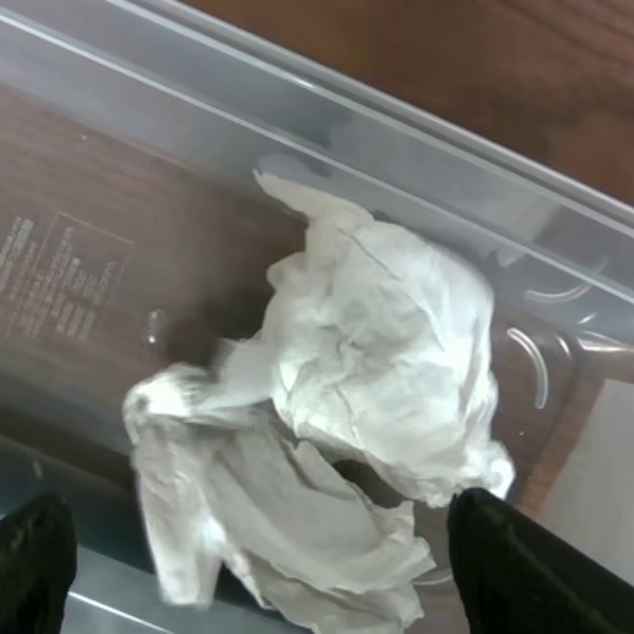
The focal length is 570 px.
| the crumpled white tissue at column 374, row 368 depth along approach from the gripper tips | 7.0 cm. |
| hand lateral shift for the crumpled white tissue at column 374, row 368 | 3.4 cm to the right. |
